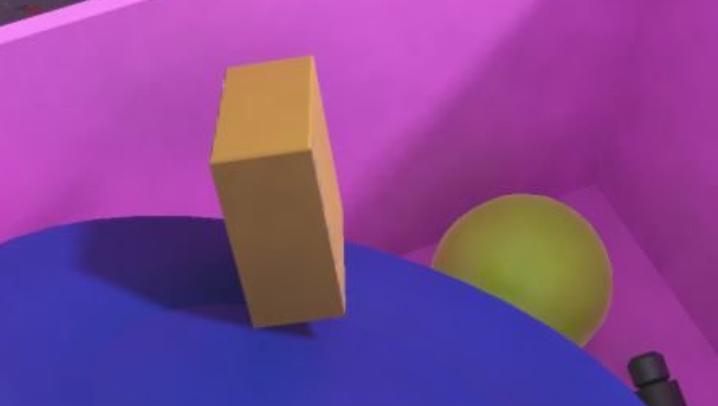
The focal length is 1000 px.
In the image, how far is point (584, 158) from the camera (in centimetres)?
52.4

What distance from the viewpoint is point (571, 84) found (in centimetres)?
46.8

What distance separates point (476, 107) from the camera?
0.451 m

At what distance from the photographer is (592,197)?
54.4 cm

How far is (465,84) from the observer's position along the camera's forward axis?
435mm

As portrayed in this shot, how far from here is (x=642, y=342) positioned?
0.492m

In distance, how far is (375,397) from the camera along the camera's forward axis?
12.27 inches

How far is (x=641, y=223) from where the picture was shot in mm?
513

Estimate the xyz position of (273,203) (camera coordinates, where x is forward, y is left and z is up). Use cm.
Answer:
(30.6, 2.6, 0.0)

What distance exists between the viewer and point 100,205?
401 mm
